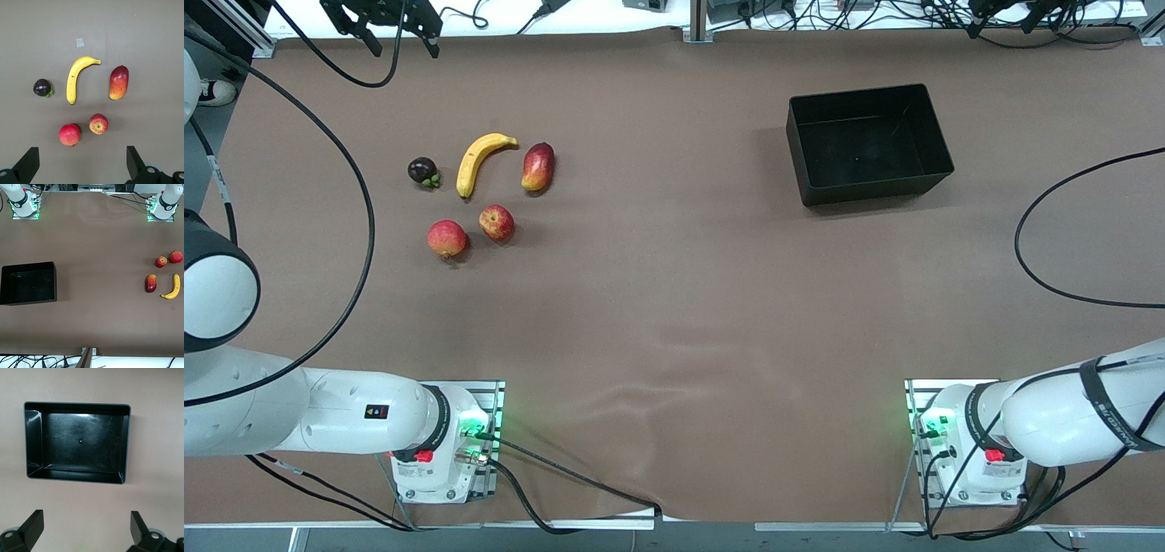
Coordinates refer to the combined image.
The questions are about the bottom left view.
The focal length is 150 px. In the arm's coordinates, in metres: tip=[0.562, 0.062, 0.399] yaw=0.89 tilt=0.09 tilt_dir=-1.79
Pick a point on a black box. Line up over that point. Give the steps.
Black box: pixel (34, 441)
Where the gripper would land: (102, 460)
Offset right in the picture ≈ -0.240 m
Offset up in the picture ≈ 0.075 m
Picture right, in the arm's axes = (cos(yaw), sin(yaw)) = (cos(0.89), sin(0.89)) = (0.629, 0.777)
Picture up, in the arm's axes = (-sin(yaw), cos(yaw)) = (-0.777, 0.629)
Move = offset right * picture right + offset up * picture up = -0.240 * (0.629, 0.777) + 0.075 * (-0.777, 0.629) = (-0.209, -0.139) m
Target = tip + move = (0.562, 0.062) + (-0.209, -0.139) = (0.353, -0.077) m
Distance to move = sqrt((-0.209)^2 + (-0.139)^2) = 0.251 m
Lined up to begin with (within 0.02 m)? 0.251 >= 0.02, so no
